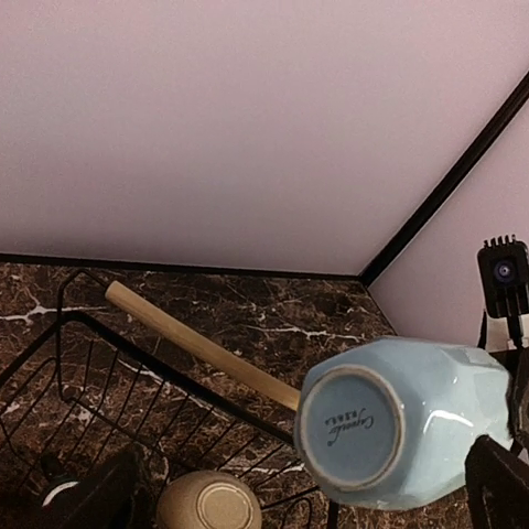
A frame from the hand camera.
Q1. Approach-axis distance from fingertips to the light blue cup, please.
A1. 0.033 m

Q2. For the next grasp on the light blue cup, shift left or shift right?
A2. Right

